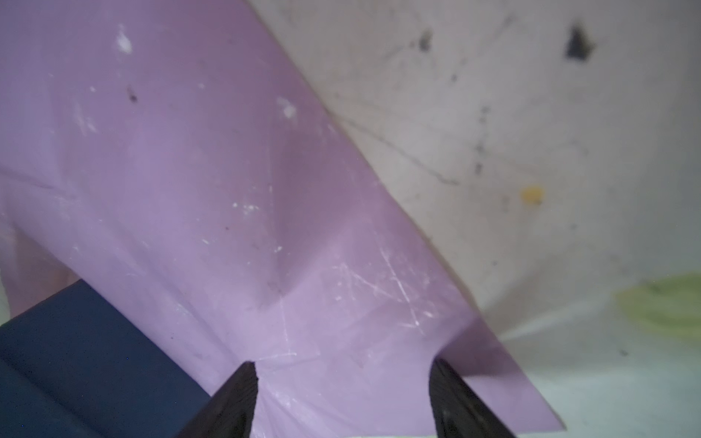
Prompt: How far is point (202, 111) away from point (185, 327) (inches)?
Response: Straight line: 5 in.

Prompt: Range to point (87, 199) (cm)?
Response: I'd estimate 12 cm.

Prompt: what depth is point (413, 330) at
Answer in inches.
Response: Estimated at 3 in.

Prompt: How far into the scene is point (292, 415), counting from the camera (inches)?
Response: Roughly 6 in.

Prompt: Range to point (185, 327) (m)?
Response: I'd say 0.15 m.

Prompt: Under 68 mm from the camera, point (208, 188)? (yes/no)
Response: no

